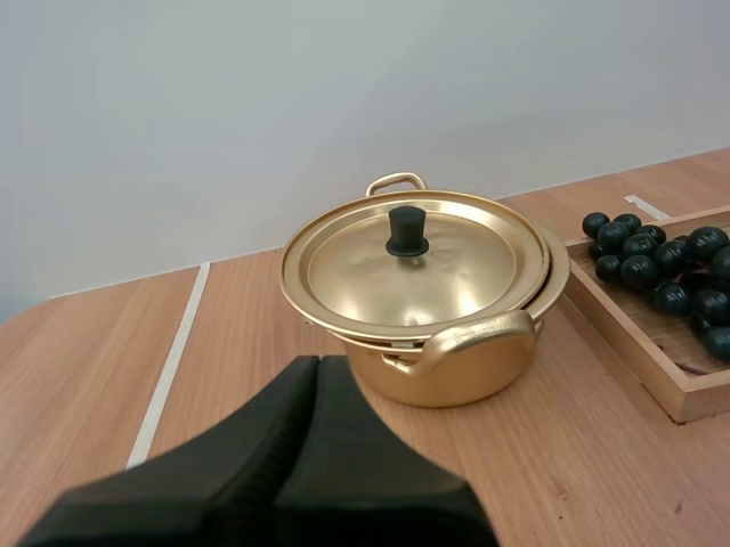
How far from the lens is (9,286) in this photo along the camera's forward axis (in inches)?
19.02

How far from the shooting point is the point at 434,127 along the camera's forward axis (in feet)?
1.479

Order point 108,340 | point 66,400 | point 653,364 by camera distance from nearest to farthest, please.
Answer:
point 653,364
point 66,400
point 108,340

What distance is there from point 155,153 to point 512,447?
0.403m

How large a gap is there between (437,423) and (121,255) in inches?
15.56

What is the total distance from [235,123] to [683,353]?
405 millimetres

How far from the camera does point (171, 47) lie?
1.249 ft

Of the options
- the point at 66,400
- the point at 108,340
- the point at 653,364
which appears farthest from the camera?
the point at 108,340

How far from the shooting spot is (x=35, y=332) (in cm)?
43.8

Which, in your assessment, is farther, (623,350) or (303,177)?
(303,177)

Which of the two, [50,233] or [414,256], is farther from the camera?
[50,233]

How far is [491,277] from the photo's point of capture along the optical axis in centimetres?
25.9

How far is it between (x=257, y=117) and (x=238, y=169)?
5.6 cm

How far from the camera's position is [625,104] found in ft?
1.518

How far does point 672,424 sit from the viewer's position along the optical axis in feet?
0.781

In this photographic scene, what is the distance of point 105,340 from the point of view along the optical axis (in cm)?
40.4

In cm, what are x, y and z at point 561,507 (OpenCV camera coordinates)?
(9.1, 11.4, 21.3)

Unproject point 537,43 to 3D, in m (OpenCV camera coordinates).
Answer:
(0.157, -0.218, 0.420)

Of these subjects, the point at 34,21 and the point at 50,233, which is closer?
the point at 34,21

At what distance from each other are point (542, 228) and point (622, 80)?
0.270 m

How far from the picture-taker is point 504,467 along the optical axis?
0.772ft

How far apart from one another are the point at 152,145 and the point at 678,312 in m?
0.451

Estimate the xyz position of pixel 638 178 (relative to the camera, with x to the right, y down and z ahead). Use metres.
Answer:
(0.292, -0.104, 0.484)
